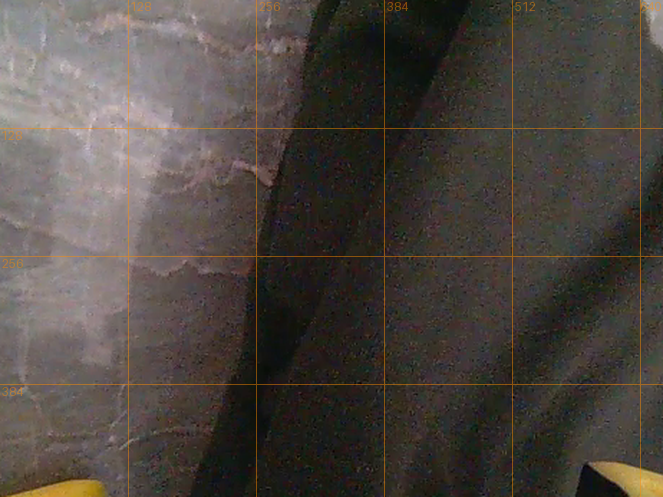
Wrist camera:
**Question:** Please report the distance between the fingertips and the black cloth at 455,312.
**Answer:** I estimate 44 mm.

